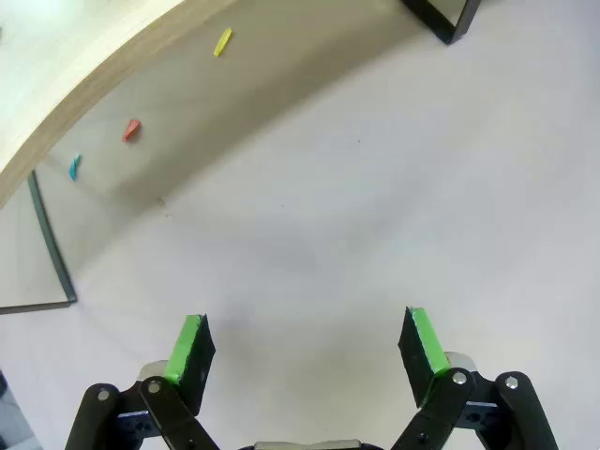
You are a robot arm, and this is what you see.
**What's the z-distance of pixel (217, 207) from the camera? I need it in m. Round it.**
0.25 meters

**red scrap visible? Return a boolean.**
True

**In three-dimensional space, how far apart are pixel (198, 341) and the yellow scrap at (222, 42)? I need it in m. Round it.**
0.26 meters

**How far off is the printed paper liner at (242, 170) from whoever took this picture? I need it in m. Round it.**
This image doesn't seem to have a printed paper liner in it.

